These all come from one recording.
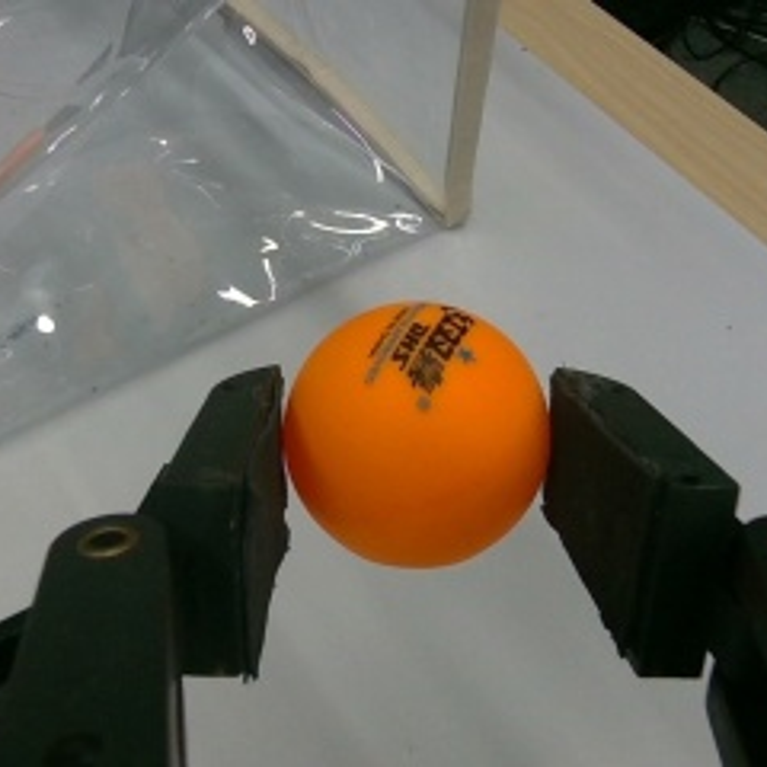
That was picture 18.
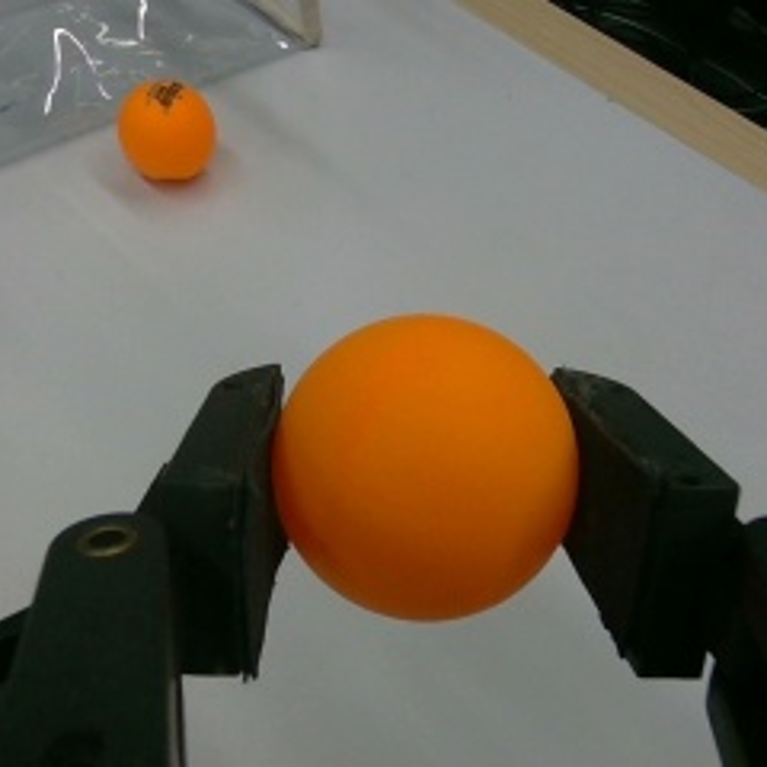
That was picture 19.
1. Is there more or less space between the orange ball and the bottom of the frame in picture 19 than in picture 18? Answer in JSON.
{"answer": "more"}
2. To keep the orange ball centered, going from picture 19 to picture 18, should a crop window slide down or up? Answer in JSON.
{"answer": "down"}
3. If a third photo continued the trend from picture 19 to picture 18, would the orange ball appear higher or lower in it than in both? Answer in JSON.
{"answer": "lower"}
